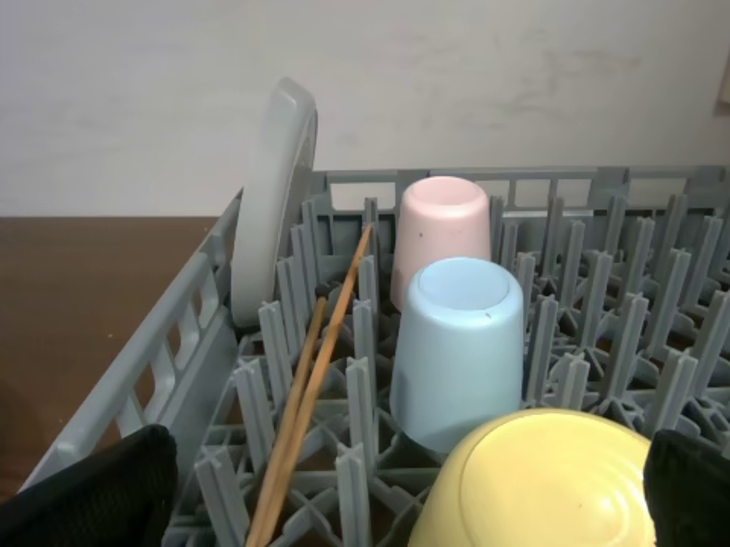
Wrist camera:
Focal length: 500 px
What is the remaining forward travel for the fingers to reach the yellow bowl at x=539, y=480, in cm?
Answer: 5.4 cm.
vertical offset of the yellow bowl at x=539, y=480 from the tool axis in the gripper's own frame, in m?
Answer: Down by 0.066 m.
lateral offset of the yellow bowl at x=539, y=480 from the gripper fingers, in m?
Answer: Right by 0.046 m.
